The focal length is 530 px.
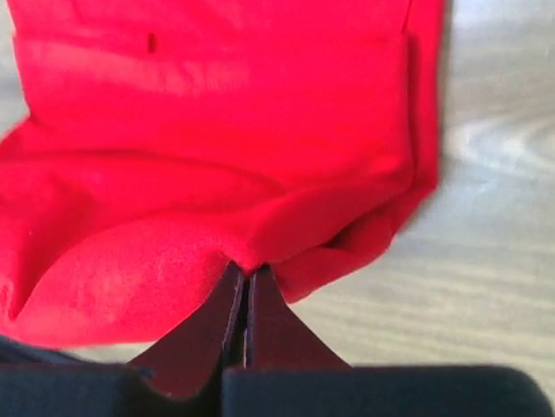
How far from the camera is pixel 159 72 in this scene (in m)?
0.260

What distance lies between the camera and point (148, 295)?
164 mm

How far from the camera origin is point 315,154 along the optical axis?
0.760ft

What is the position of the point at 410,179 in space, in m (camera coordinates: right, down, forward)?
(0.053, -0.011, 0.214)

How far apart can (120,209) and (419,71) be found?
0.148 m

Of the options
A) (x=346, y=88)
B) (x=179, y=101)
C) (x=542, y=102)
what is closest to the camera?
(x=542, y=102)

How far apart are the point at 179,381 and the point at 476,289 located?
0.183 m

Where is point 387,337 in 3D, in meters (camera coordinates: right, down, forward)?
(0.054, 0.063, 0.261)

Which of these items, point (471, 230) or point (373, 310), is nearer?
point (471, 230)

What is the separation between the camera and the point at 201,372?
0.247 feet

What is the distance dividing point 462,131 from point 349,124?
44 millimetres

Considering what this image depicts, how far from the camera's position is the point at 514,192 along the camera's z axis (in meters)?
0.203

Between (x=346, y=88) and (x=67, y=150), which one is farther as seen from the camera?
(x=67, y=150)

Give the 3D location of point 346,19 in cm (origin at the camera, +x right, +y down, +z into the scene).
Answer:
(2.7, -7.4, 20.9)

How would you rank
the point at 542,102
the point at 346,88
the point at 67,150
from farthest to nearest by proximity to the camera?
1. the point at 67,150
2. the point at 346,88
3. the point at 542,102

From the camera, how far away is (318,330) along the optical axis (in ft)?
0.932

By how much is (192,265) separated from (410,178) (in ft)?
0.337

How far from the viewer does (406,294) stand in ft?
0.807

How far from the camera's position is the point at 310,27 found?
0.716 ft

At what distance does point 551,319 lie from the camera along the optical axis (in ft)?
0.701

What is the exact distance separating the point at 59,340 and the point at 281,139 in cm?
12.3

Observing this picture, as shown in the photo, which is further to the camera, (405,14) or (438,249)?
(438,249)

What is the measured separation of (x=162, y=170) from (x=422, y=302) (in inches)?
5.48
